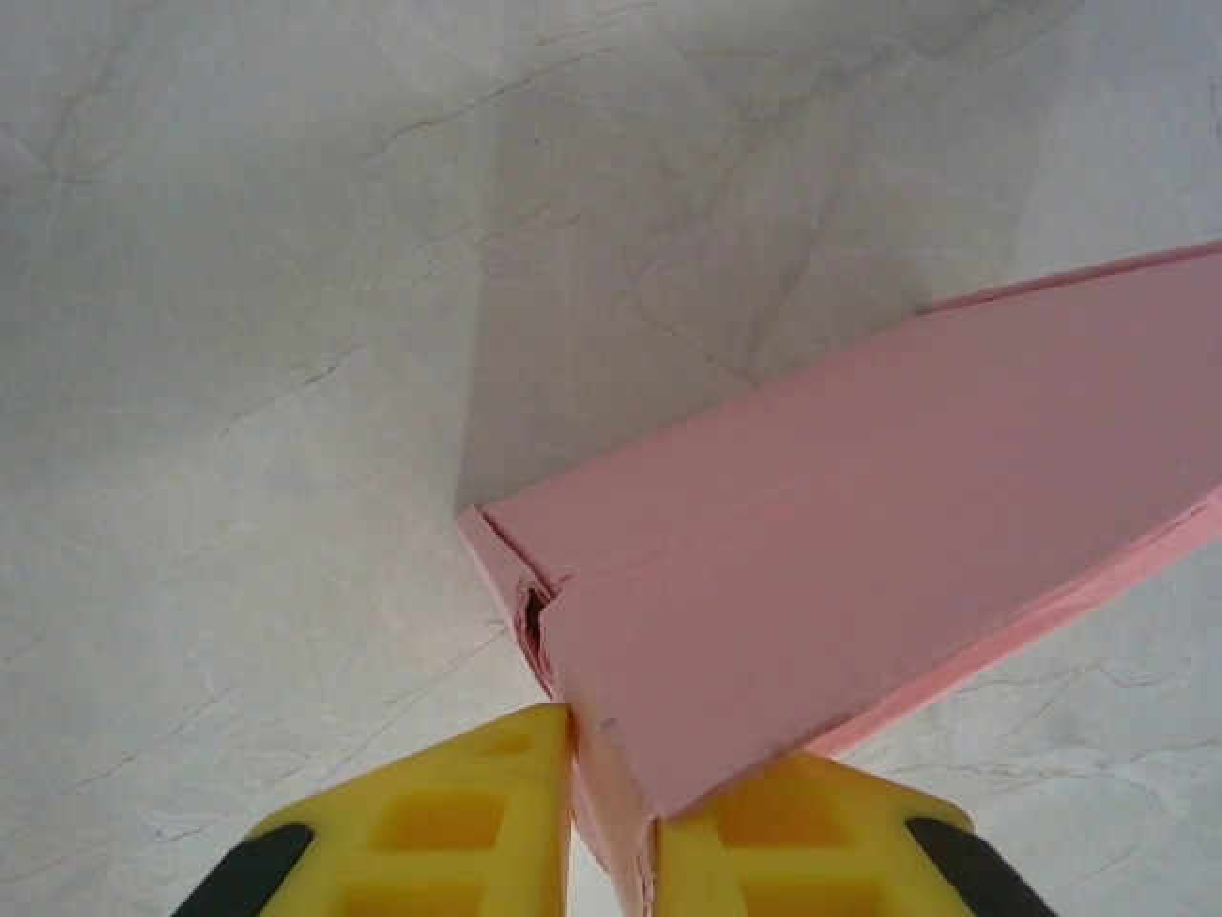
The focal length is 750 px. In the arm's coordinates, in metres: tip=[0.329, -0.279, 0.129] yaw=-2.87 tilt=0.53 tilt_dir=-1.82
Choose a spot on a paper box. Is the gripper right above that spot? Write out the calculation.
Paper box: pixel (860, 554)
Going straight down, the gripper lands at: (606, 744)
Gap right in the image ≈ 0.031 m
Gap up in the image ≈ 0.022 m
Image right, in the arm's axes = (cos(yaw), sin(yaw)) = (cos(-2.87), sin(-2.87)) = (-0.963, -0.268)
Image up, in the arm's axes = (-sin(yaw), cos(yaw)) = (0.268, -0.963)
Move = gap right * image right + gap up * image up = 0.031 * (-0.963, -0.268) + 0.022 * (0.268, -0.963) = (-0.024, -0.029) m
Goal = tip + move = (0.329, -0.279) + (-0.024, -0.029) = (0.305, -0.308) m
Distance to move = sqrt((-0.024)^2 + (-0.029)^2) = 0.038 m
Lined up (within 0.02 m)? 0.038 >= 0.02, so no
